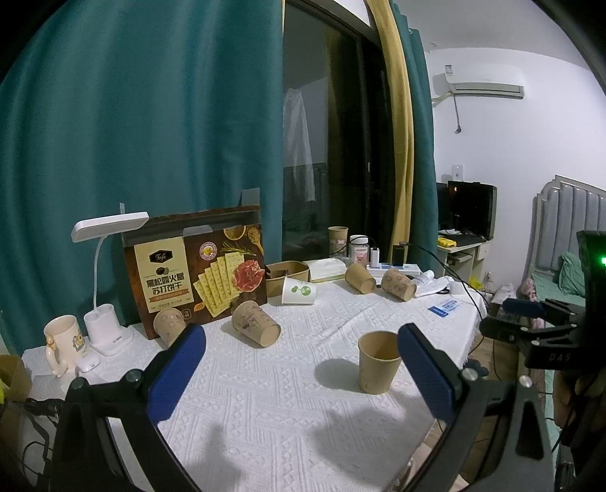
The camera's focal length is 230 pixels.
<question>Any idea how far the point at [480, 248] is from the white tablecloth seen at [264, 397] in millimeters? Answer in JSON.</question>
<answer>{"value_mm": 1851}</answer>
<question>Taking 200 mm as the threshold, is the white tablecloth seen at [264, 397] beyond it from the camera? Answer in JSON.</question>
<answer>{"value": true}</answer>
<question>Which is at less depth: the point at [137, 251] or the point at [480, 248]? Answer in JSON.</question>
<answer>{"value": "point at [137, 251]"}</answer>
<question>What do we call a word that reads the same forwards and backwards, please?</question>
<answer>A palindrome</answer>
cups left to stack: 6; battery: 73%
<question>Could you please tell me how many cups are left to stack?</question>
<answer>There are 6 cups left to stack.</answer>
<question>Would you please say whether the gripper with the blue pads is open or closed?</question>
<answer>The gripper is open, with its two blue-padded jaws spread well apart.</answer>
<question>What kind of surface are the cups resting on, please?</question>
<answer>They are resting on a table covered with a white patterned cloth.</answer>
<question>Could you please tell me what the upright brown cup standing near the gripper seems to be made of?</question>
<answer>Paper or thin cardboard</answer>
